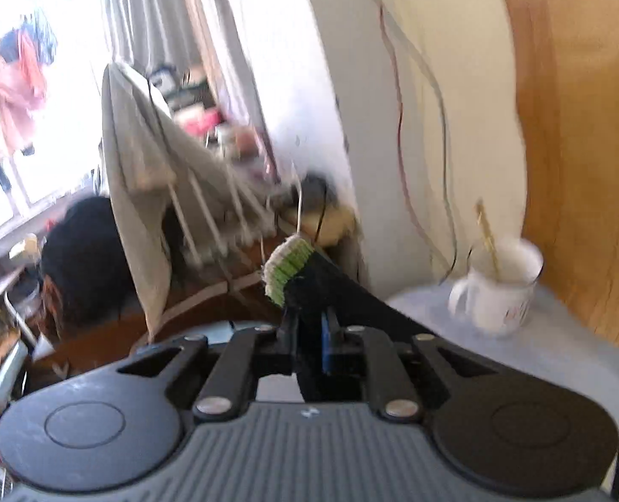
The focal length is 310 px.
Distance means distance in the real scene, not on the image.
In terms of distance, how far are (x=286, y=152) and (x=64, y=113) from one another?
197.9 cm

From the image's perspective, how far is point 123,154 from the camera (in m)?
0.434

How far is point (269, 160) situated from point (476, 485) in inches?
35.25

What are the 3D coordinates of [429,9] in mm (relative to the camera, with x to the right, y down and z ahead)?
(181, -358, 343)

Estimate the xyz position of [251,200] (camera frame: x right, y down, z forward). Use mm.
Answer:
(-123, -107, 652)

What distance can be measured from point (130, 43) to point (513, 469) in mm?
2438

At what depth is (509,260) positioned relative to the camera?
391mm

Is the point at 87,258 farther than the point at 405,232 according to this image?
No

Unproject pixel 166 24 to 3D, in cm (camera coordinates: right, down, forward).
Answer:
(-96.9, -152.2, 155.9)

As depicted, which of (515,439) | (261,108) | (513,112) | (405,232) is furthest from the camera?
(261,108)

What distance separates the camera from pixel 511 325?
376mm

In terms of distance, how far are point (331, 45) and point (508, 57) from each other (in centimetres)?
28.7

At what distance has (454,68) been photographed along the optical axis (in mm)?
372

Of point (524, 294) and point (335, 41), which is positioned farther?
point (335, 41)

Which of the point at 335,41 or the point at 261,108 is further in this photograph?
the point at 261,108

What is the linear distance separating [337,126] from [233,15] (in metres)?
0.539

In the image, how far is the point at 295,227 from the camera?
0.674m

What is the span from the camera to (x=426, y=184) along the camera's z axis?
1.866 ft

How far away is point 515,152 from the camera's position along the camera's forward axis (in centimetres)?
34.7

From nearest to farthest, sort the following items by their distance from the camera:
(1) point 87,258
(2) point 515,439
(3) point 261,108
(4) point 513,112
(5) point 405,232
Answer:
(2) point 515,439, (4) point 513,112, (1) point 87,258, (5) point 405,232, (3) point 261,108

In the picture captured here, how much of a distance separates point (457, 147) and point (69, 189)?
7.747ft

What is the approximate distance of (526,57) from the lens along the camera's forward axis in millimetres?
253

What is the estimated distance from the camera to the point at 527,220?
0.380 m
